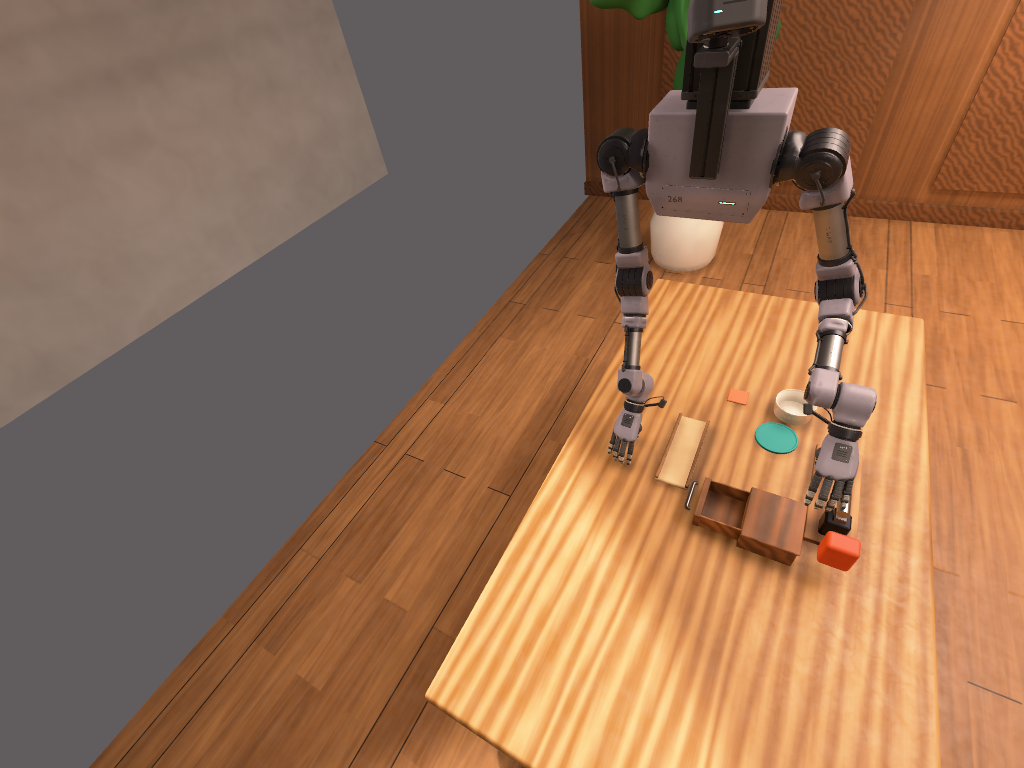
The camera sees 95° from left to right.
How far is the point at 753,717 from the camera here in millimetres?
1029

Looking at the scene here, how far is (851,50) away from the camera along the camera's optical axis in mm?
3144

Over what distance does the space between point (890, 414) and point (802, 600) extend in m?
0.74

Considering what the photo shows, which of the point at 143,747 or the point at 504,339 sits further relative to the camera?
the point at 504,339

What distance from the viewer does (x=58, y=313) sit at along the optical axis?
357.2 centimetres

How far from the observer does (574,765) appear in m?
1.02

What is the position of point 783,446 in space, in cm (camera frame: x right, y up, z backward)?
(85.3, -19.6, -148.5)

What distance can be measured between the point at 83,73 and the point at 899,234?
6.03 m

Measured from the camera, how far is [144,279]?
400.3 cm

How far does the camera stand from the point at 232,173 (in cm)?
440.3

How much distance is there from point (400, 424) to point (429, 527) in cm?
75.6

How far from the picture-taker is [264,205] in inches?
186.72

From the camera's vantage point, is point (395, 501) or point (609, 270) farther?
point (609, 270)

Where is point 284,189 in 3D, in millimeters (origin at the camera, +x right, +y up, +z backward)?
(-2351, 2010, -4883)

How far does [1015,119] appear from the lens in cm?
299.6

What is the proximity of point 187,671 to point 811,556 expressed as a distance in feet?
8.05

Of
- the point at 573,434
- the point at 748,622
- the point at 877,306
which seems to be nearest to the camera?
the point at 748,622

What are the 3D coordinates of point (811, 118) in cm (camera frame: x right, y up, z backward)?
(220.9, 195.8, -348.7)

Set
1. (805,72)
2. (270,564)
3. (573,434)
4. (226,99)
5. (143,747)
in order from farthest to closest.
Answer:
(226,99), (805,72), (270,564), (143,747), (573,434)

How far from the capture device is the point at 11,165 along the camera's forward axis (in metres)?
3.17

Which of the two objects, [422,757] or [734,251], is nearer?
[422,757]

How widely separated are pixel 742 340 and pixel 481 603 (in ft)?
4.51

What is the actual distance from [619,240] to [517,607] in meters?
1.04
